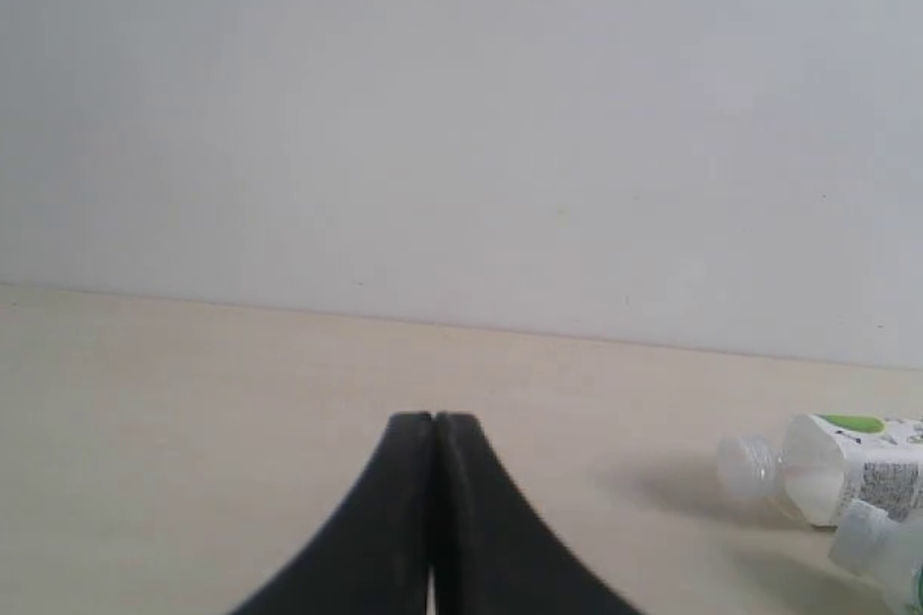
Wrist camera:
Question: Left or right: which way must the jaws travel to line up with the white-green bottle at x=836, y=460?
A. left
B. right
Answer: B

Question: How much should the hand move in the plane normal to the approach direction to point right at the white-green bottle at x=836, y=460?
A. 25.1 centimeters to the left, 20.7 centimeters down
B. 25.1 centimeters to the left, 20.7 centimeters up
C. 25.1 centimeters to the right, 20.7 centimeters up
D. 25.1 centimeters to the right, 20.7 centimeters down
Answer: D

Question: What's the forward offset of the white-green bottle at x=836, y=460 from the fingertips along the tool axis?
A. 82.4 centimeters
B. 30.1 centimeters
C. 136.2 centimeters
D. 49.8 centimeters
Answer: B

